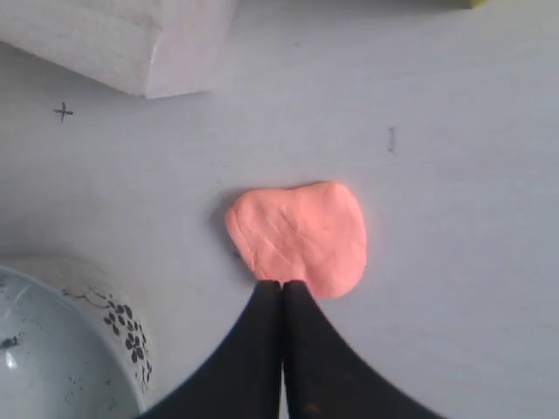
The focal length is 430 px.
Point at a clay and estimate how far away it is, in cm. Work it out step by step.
Pixel: (299, 234)
Opposite edges: (237, 249), (366, 235)
Size in pixels = √((366 - 237)² + (249 - 235)²) = 130 px
Actual size ≈ 6.0 cm
Depth = focal length × actual size / size in pixels = 430 × 6.0 / 130 = 19.8 cm
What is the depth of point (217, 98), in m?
0.195
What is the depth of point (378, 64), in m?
0.176
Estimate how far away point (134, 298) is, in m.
0.236
